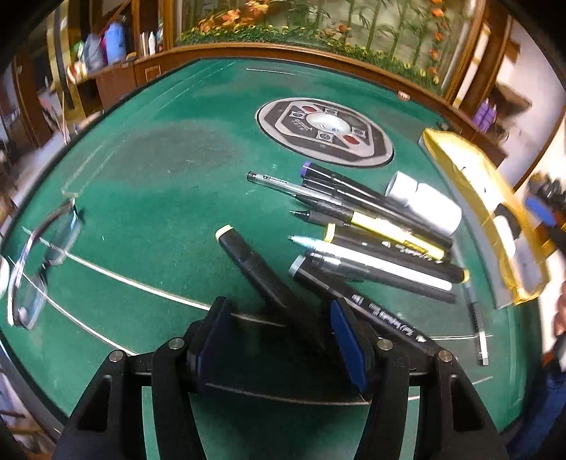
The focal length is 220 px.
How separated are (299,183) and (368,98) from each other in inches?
14.76

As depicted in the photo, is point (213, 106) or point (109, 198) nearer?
point (109, 198)

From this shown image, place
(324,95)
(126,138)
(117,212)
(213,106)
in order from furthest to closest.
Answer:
(324,95)
(213,106)
(126,138)
(117,212)

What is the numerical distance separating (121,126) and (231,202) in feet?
0.85

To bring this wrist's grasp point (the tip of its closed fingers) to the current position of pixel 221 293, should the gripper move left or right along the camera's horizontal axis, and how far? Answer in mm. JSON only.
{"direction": "left", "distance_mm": 36}

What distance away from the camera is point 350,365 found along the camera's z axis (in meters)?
0.08

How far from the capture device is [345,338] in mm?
87

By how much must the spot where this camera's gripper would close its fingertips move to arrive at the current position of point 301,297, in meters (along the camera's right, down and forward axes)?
(0.014, -0.001, 0.004)

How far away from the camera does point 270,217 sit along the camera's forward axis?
165 mm

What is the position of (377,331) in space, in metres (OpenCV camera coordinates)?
(0.061, 0.054, 0.118)

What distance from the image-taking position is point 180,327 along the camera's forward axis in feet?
0.38

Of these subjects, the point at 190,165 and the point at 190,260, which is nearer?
the point at 190,260

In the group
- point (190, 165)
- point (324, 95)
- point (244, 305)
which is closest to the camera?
point (244, 305)

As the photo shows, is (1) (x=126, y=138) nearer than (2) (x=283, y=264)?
No

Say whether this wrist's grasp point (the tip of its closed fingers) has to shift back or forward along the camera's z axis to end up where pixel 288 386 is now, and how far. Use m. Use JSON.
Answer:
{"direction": "back", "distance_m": 0.026}

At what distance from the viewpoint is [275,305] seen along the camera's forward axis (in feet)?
0.41

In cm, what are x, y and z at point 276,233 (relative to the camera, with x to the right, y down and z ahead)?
(-0.3, -0.8, 15.9)

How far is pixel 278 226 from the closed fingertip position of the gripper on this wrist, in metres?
0.06

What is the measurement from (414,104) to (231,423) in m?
0.76

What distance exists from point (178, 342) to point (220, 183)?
5.49 inches

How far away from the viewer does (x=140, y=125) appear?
23.0cm

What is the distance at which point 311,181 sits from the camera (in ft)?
0.57

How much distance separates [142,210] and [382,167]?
0.26m

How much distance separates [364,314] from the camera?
0.12 m

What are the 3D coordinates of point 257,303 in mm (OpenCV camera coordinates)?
(-14, 36, 130)

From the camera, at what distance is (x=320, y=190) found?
6.77 inches

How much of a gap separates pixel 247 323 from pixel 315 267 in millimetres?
55
